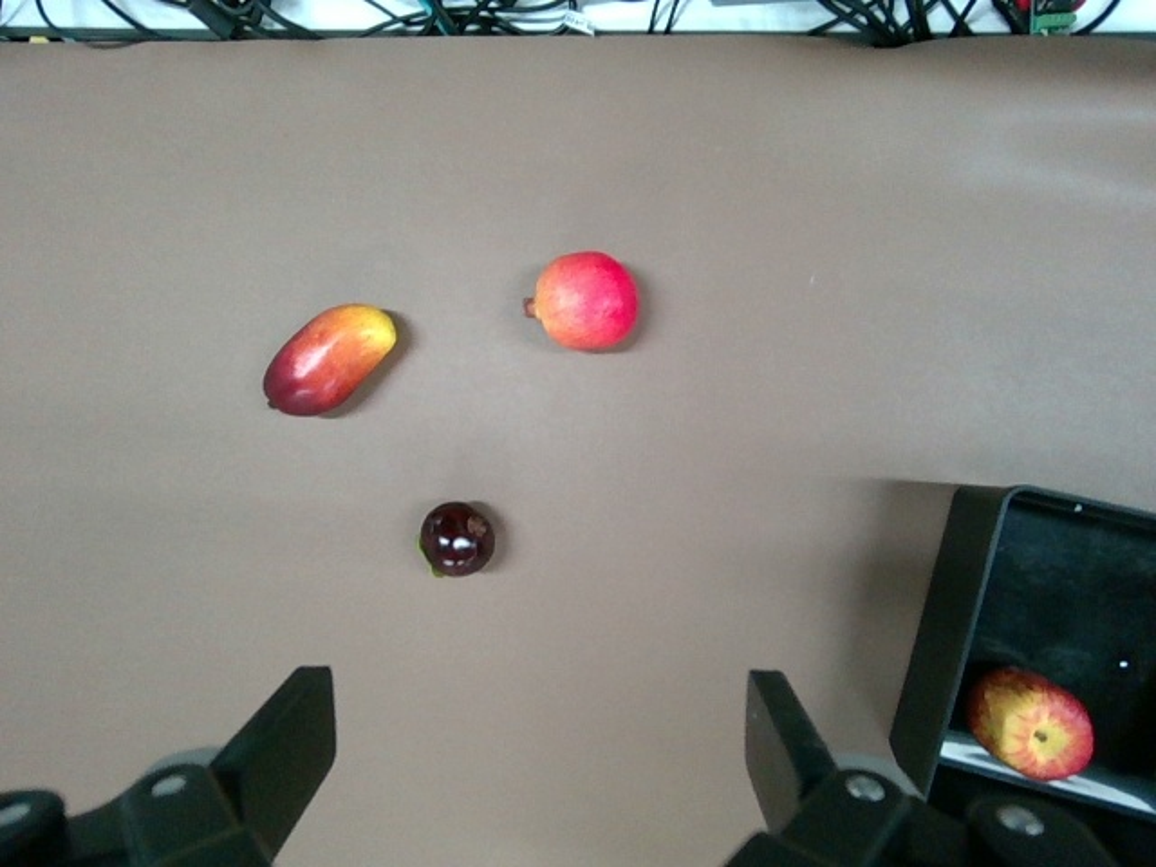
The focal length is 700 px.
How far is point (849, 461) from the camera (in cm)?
55.5
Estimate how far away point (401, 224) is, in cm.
59.7
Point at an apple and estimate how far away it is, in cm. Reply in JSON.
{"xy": [1032, 719], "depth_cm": 48.1}
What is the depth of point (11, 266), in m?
0.649
